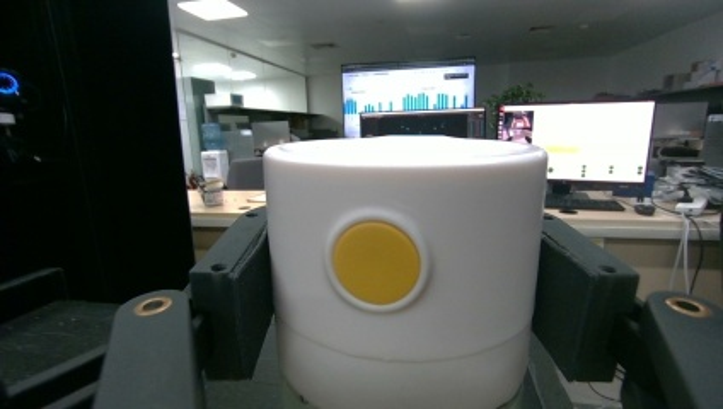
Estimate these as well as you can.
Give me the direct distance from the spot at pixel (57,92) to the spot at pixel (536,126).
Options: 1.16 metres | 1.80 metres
1.80 metres
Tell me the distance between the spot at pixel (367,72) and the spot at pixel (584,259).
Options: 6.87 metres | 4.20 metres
4.20 metres
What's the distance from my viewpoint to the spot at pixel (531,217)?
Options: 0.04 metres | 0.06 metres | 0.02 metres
0.06 metres
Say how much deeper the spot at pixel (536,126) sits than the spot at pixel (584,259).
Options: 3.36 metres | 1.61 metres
1.61 metres
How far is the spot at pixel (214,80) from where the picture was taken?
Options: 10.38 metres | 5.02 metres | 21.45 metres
5.02 metres
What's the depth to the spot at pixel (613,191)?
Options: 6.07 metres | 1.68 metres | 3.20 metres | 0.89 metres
1.68 metres
